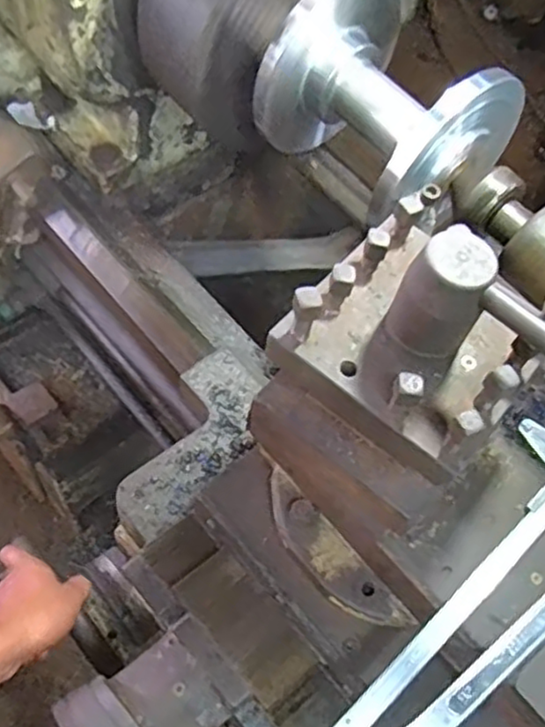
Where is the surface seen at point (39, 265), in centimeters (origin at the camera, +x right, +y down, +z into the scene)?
(-33.3, -13.7, 100.5)

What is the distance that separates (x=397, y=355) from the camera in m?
0.425

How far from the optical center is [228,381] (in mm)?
670

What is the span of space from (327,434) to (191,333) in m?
0.311

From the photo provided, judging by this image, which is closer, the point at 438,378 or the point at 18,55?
the point at 438,378

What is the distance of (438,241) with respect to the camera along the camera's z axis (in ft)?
1.253

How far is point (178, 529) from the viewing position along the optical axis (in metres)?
0.586

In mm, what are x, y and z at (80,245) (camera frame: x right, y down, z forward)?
(-210, -128, 774)

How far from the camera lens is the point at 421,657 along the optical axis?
435mm

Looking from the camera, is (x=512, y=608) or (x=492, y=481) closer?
(x=512, y=608)

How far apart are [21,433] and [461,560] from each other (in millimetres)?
793

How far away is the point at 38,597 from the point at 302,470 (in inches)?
9.22

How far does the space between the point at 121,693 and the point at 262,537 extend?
15.7cm

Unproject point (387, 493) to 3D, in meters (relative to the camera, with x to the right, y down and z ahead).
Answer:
(0.079, 0.089, 0.465)

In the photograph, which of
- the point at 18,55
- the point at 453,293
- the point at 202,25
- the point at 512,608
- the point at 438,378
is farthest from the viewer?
the point at 18,55

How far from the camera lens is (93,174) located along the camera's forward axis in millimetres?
823

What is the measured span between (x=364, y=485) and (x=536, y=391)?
0.870ft

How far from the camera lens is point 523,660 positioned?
0.439 m

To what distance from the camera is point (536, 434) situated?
532mm

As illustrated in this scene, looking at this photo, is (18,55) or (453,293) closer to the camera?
(453,293)

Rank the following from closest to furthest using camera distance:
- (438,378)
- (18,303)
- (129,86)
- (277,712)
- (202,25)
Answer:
(438,378), (277,712), (202,25), (129,86), (18,303)

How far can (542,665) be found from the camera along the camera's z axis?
44.2 cm

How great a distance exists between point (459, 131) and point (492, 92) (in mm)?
36
